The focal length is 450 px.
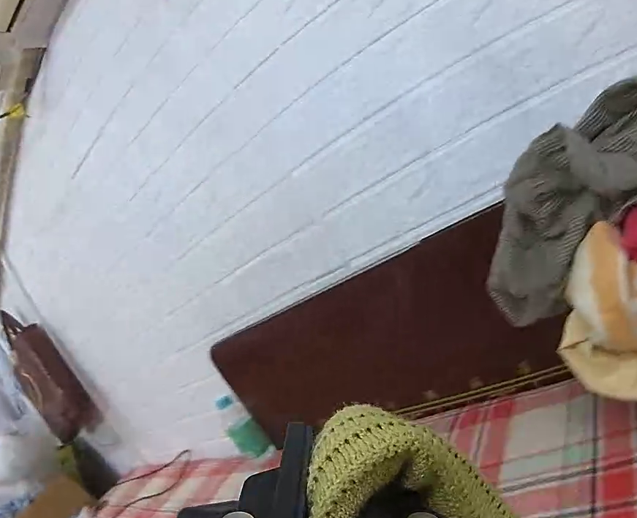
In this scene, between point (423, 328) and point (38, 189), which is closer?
point (423, 328)

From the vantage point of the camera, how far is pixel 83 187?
2.916 ft

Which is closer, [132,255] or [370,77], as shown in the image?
[370,77]

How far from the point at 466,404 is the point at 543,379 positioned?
0.124 m

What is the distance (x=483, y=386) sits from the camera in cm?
58.5

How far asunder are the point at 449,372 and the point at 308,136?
1.253 ft

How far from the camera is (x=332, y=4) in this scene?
0.521m

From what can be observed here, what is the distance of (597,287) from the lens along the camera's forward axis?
12.70 inches

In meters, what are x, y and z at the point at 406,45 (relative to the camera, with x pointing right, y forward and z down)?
(0.104, 0.501, -0.263)

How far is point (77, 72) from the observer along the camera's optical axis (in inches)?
30.62

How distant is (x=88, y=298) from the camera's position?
3.414 ft

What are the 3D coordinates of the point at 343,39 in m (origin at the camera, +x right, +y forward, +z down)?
(0.030, 0.535, -0.285)

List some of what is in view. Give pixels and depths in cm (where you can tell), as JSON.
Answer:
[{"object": "green sweater", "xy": [365, 464]}, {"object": "dark headboard", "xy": [387, 332], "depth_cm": 63.5}]

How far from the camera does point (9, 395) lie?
5.944 ft

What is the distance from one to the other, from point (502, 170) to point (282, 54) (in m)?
0.327

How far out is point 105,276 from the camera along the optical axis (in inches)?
37.84

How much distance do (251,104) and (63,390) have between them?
3.499ft

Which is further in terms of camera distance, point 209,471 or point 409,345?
point 209,471
